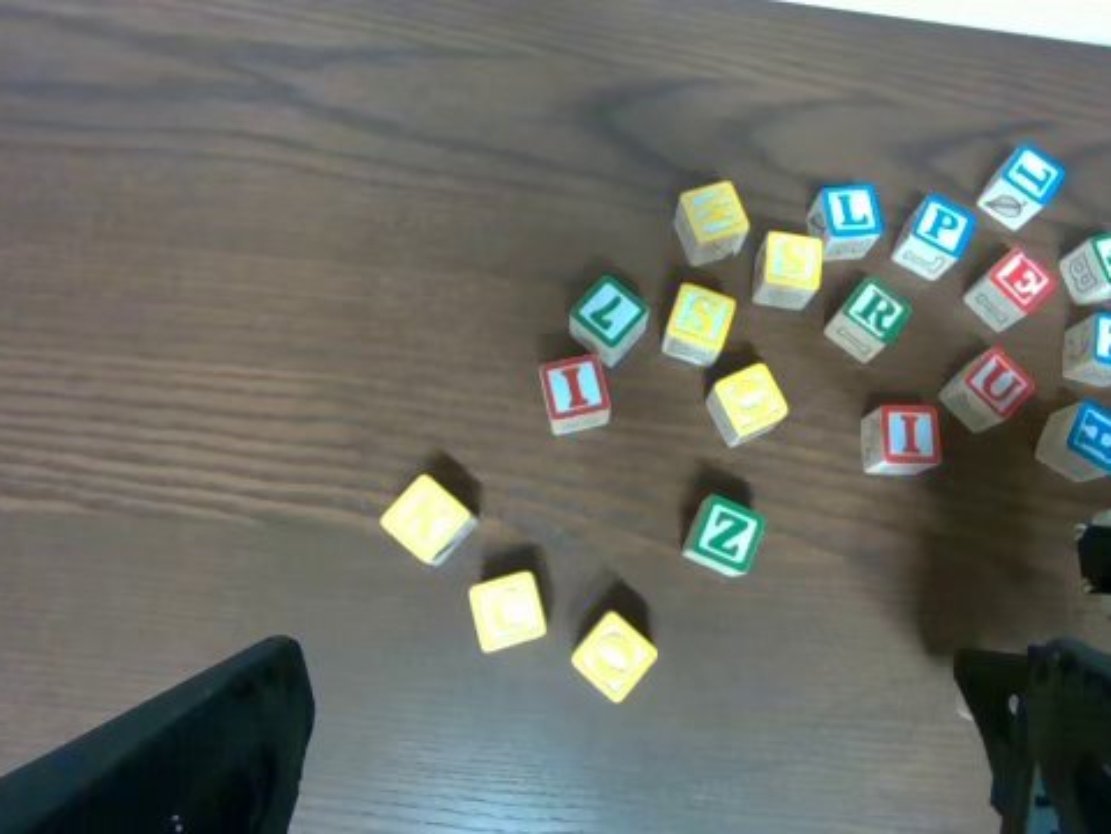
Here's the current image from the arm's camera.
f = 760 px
Prompt: Scanning the picture left to right like English text, which would you reach first, the yellow wooden cube at pixel (x=614, y=659) or the block at pixel (x=1024, y=184)?
Response: the yellow wooden cube

Prompt: If the camera image is displayed rotated a half-turn, which side, right or left, would the block at pixel (x=1024, y=184) be on relative to the yellow wooden cube at pixel (x=614, y=659)?
Response: left

Prompt: If this photo were flipped upside down, would the yellow wooden cube at pixel (x=614, y=659) appear below the block at pixel (x=1024, y=184)?
Response: no

